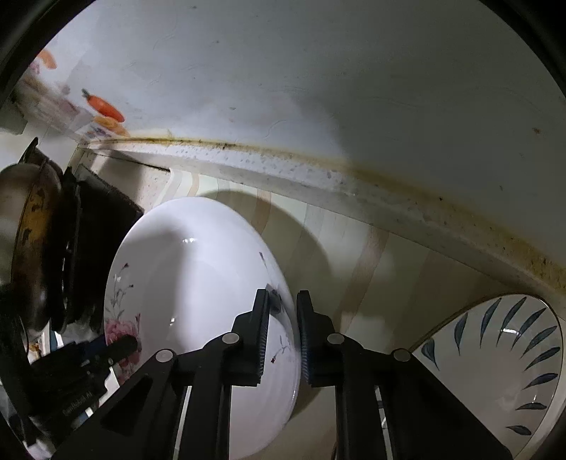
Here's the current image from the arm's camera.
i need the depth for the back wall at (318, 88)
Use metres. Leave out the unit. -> 0.065
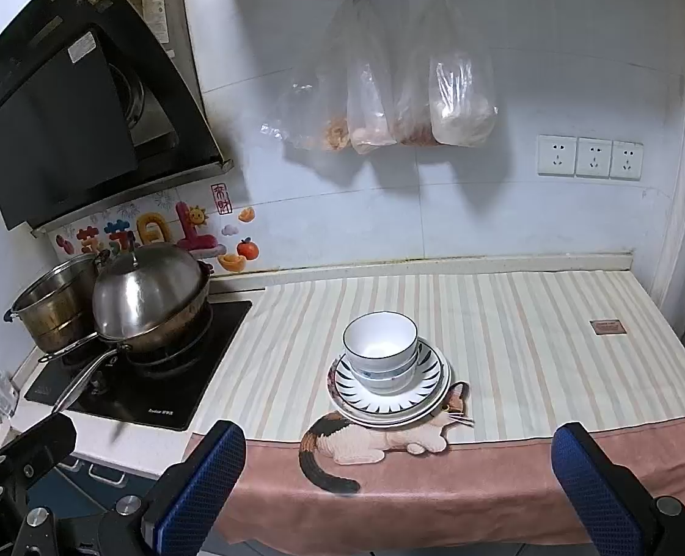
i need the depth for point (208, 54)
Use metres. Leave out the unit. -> 0.703
